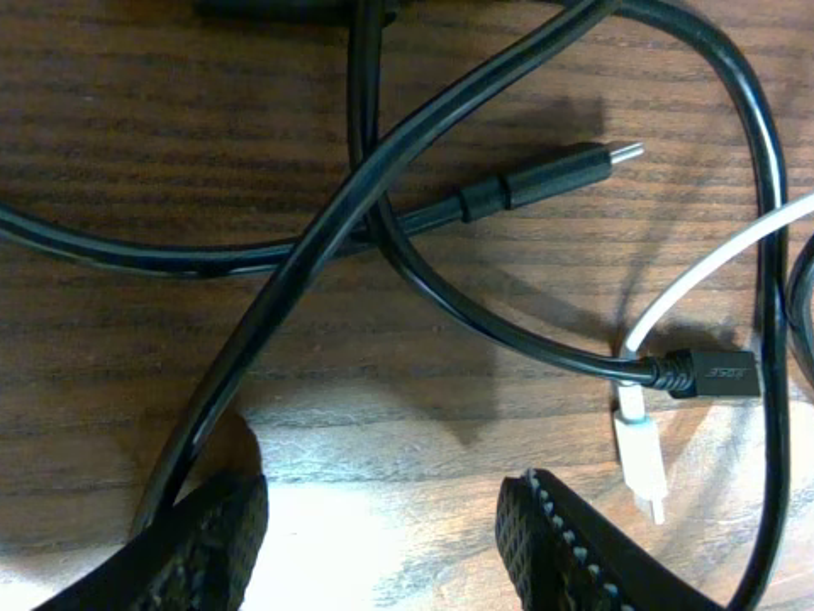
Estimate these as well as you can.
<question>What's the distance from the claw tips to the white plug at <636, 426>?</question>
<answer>61 mm</answer>
